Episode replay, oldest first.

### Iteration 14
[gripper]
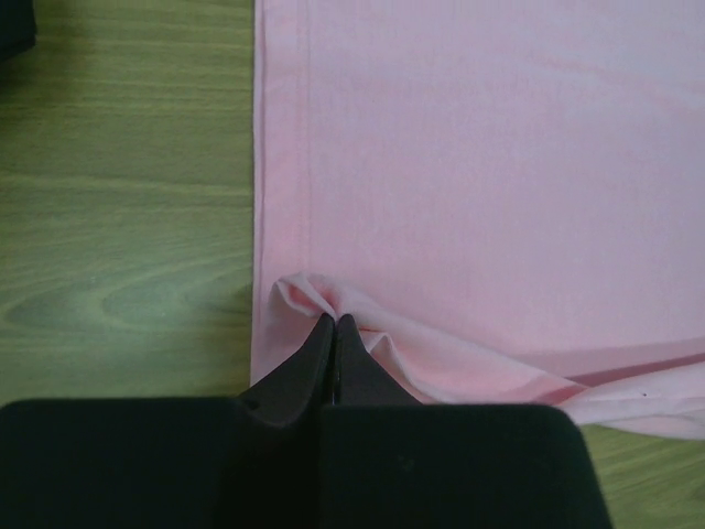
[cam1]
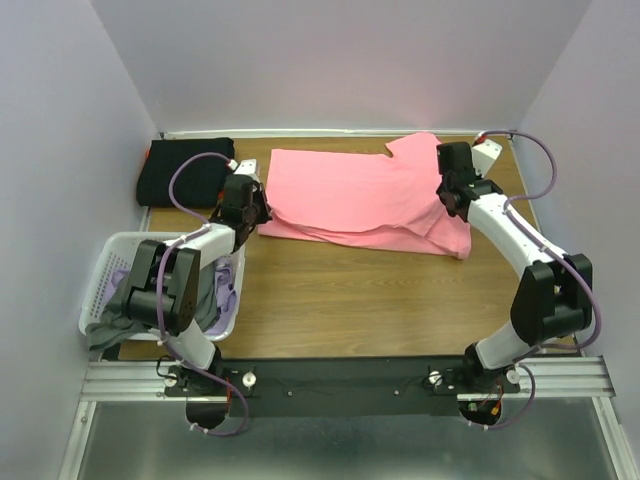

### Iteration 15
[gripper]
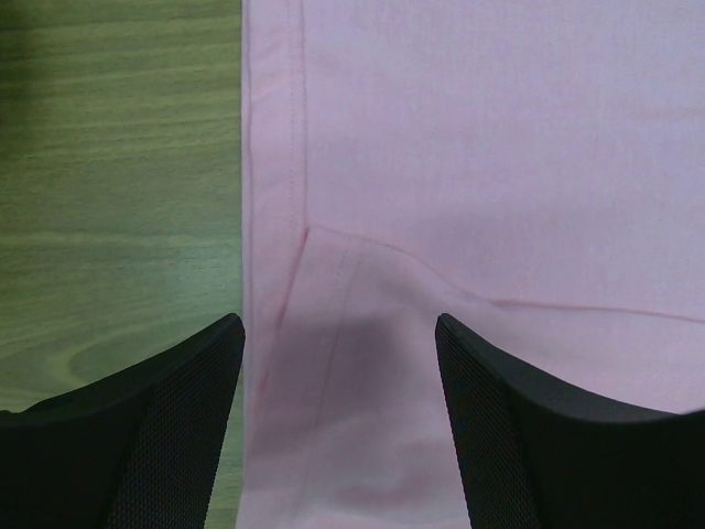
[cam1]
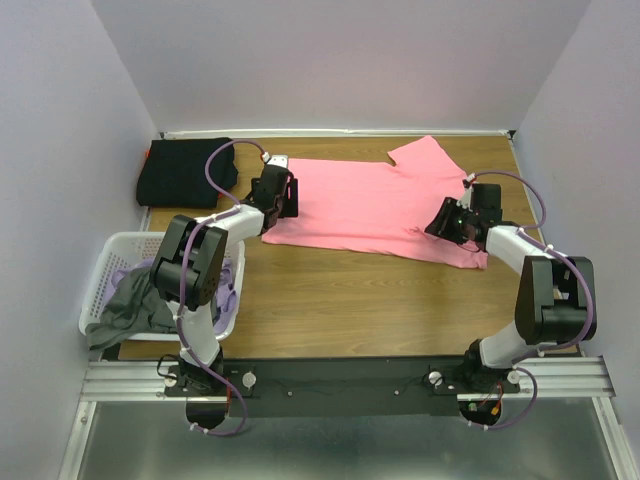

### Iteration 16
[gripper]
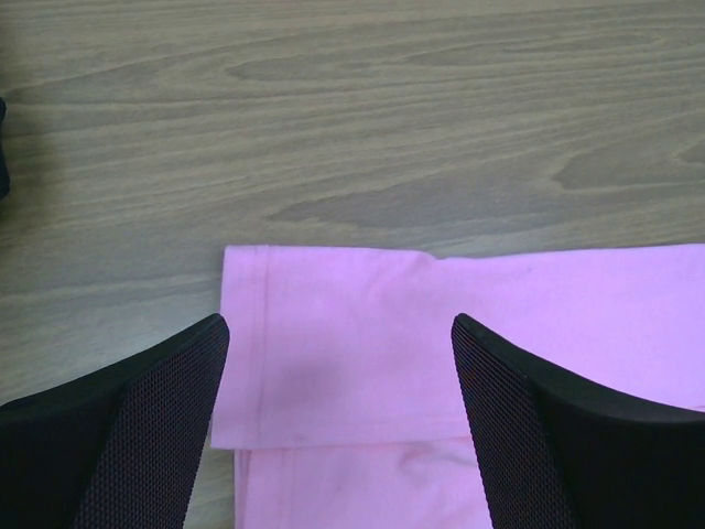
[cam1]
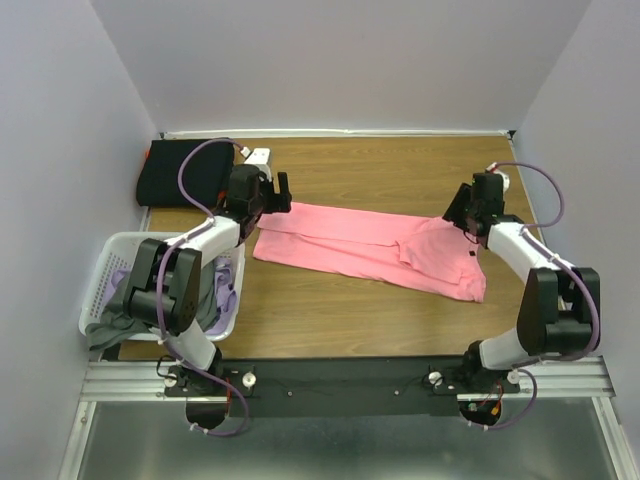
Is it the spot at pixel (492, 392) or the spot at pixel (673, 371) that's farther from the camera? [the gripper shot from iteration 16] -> The spot at pixel (673, 371)
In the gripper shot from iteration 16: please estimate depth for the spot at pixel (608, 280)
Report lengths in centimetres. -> 27.2 centimeters
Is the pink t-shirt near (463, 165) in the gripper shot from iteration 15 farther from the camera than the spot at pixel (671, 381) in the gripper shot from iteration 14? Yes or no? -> No
